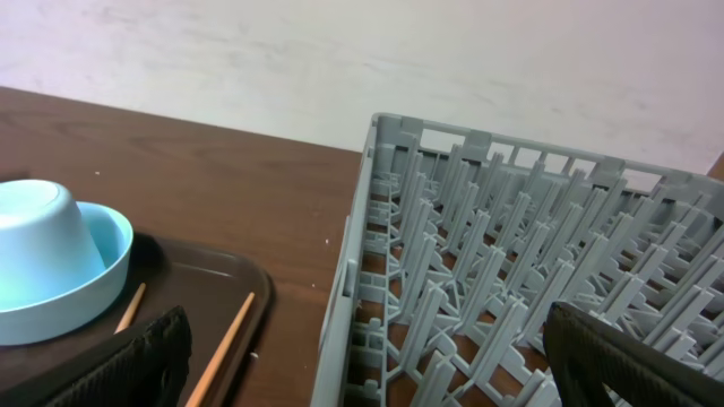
To bring the jaws onto the chopstick @ [224, 347] vertically in the wrist view, the gripper should travel 13 cm down.
Along the tool axis, the rack @ [510, 282] sits beyond the tool tip by 22 cm.
Only counting the approach direction, the chopstick @ [224, 347] is forward of the fingertip plane by 12 cm.
The gap from the gripper tips to the cup @ [33, 244] is around 24 cm.
To center on the chopstick @ [224, 347], the arm must translate left.
